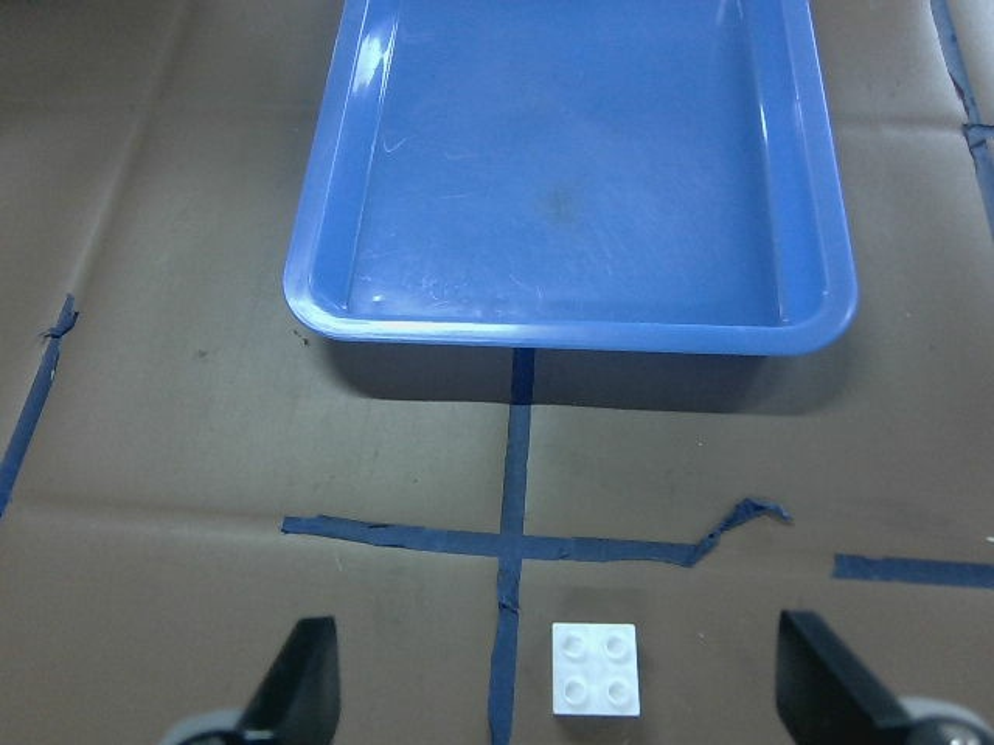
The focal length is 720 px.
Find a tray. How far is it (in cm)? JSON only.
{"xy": [570, 174], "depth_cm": 39.4}
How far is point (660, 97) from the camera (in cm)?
41.4
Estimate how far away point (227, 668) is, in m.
0.30
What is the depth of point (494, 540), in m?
0.31
